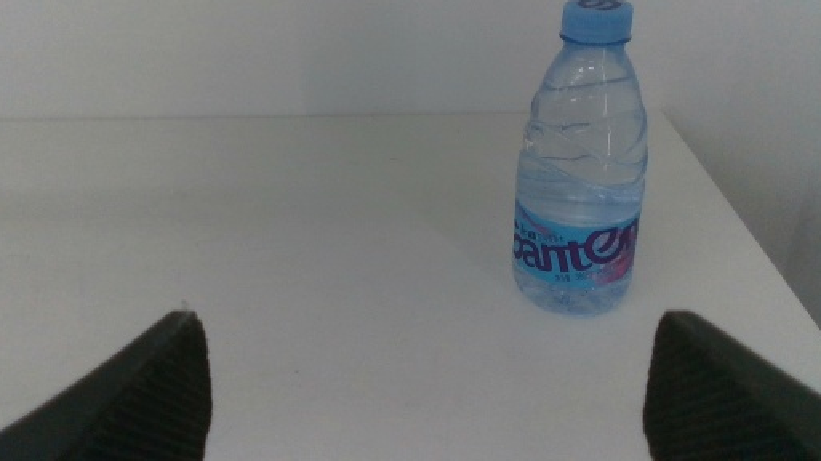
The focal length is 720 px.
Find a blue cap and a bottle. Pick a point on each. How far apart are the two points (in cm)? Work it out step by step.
Blue cap: pixel (599, 15), depth ≈ 33.5 cm
Bottle: pixel (580, 178), depth ≈ 36.4 cm
Offset across the image ≈ 7.5 cm
Depth offset = 36.4 - 33.5 = 2.9 cm
Straight-line distance = sqrt(offset across the image^2 + depth offset^2) = sqrt(7.5^2 + 2.9^2) = 8.0 cm
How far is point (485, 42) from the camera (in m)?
0.61
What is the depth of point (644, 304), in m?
0.41
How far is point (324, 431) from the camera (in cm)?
33.0
